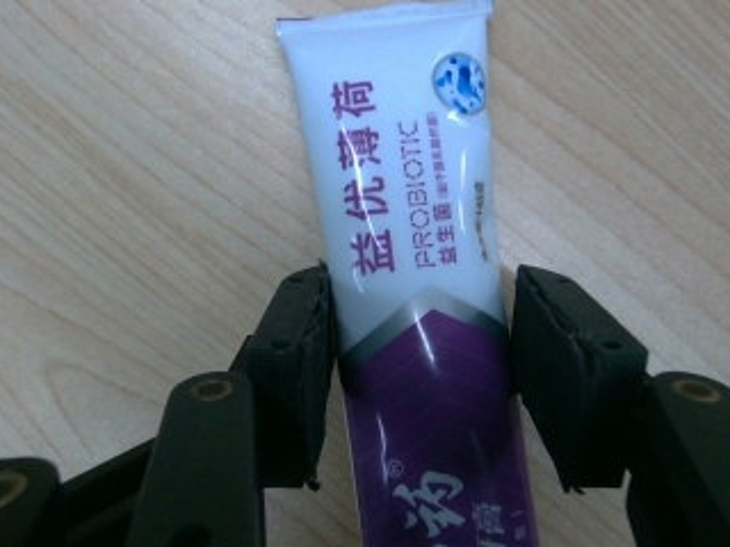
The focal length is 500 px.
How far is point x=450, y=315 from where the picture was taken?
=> 93 mm
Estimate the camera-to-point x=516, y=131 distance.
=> 112 mm
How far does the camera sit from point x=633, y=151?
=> 111 mm
